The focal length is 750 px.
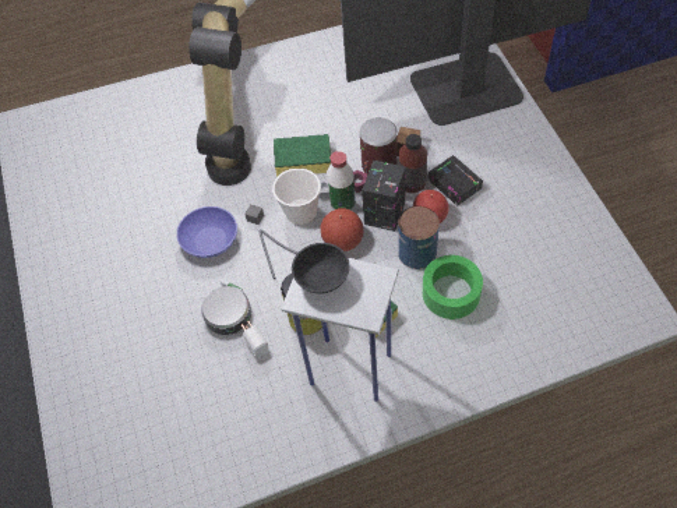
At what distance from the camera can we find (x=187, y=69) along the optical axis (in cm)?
173.8

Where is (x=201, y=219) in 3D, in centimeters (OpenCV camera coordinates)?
(-26.3, -6.7, 149.0)

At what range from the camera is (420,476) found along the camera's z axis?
71.99 inches

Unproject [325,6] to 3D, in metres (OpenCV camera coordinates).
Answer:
(-0.044, -0.914, 2.780)

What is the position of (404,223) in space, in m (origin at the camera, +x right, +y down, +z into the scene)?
(0.118, -0.054, 1.339)

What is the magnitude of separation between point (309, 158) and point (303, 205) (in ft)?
0.50

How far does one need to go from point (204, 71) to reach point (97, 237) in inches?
15.21

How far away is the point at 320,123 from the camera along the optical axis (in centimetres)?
162.7

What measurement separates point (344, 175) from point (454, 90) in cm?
41.2

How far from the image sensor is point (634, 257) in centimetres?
139.5

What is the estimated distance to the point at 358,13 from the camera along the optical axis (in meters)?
1.39

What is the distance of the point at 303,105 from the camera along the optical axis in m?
1.66

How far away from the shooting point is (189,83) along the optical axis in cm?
171.4

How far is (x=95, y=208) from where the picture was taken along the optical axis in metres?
1.54

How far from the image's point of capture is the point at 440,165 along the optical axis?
1.51 meters
